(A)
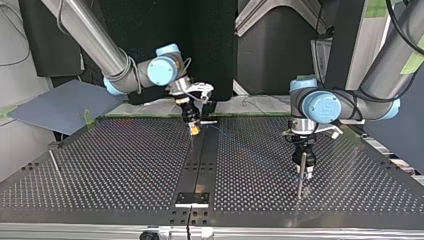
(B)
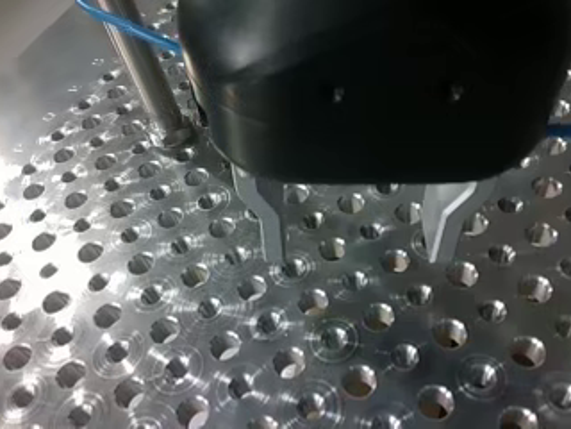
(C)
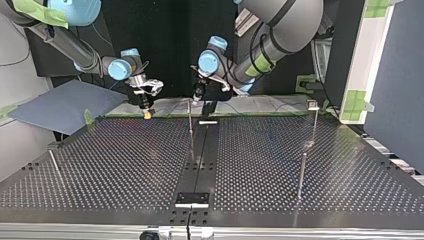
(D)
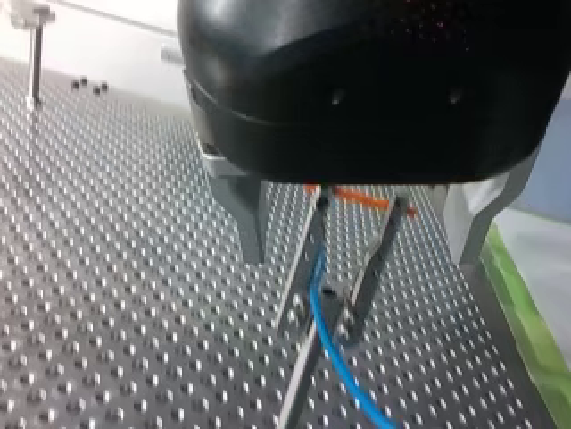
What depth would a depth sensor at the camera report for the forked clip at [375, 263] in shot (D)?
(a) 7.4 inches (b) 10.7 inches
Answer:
(a)
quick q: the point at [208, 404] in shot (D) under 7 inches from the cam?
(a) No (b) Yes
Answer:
(a)
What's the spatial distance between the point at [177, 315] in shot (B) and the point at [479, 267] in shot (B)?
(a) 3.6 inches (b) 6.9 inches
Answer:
(a)
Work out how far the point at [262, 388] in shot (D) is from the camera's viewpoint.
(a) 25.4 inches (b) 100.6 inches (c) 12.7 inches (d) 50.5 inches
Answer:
(c)
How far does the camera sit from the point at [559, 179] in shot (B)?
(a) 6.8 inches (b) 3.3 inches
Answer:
(a)
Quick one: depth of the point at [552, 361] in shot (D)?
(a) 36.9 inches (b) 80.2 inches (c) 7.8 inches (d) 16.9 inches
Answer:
(d)
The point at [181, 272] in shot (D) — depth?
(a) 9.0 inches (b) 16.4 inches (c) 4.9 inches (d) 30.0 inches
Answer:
(b)
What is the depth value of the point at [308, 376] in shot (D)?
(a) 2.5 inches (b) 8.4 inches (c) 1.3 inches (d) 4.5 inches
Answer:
(b)
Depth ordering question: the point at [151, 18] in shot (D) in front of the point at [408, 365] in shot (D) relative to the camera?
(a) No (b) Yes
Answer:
(a)
